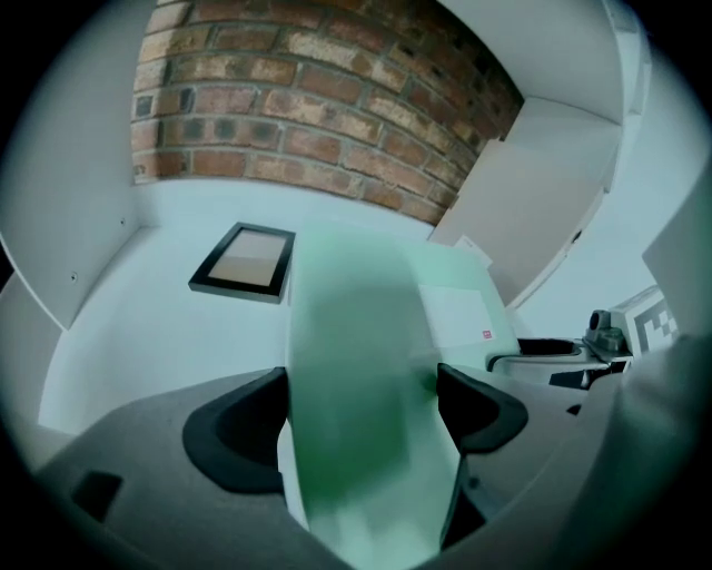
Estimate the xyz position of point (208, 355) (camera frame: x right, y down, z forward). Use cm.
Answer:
(-14.0, 6.5, 11.8)

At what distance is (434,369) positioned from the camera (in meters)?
0.094

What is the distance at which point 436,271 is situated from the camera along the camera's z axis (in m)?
0.130

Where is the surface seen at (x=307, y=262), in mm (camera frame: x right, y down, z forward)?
(-33, -15, 102)

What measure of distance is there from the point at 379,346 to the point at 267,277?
167 mm

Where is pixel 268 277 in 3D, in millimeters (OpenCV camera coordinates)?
(-113, -10, 193)

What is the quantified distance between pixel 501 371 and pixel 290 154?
42.8 cm

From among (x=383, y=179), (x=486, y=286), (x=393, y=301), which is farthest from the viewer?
(x=383, y=179)

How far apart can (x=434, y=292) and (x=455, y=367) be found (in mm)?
57

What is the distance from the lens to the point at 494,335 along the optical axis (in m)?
0.119

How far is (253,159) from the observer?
9.38 inches

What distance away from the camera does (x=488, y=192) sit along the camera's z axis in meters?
0.245

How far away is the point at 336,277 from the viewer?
0.102 meters

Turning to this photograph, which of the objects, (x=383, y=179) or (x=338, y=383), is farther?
(x=383, y=179)

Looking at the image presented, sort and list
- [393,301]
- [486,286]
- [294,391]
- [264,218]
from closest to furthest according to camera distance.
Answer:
[294,391] < [393,301] < [486,286] < [264,218]

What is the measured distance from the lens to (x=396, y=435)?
0.070 metres

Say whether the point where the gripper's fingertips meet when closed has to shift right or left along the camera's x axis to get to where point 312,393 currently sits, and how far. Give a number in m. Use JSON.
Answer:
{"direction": "left", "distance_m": 0.030}

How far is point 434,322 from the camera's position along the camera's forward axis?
10.8 cm

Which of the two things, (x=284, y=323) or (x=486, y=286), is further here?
(x=284, y=323)

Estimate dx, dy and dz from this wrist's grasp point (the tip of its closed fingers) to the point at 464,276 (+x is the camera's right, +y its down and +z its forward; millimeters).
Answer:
(86, -62, 28)

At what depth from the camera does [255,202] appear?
0.236 meters

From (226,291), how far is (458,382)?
221 mm

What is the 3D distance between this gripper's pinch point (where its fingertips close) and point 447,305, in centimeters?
7.0

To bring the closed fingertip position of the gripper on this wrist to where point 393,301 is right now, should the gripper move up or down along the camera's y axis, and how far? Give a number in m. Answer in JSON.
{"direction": "up", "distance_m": 0.043}

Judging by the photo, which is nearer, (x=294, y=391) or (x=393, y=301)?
(x=294, y=391)

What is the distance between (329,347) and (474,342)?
0.353 feet

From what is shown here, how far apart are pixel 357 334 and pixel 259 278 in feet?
0.525
